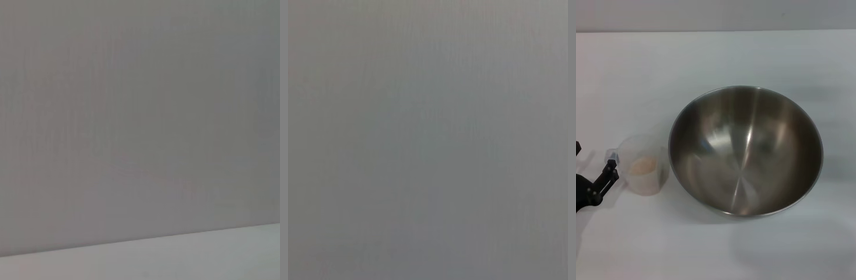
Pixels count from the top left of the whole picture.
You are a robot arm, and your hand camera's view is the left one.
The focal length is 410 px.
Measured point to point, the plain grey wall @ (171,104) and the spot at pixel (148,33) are 83 mm apart.
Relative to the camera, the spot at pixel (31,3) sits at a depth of 410 mm.
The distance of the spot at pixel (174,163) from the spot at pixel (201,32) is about 152 mm.
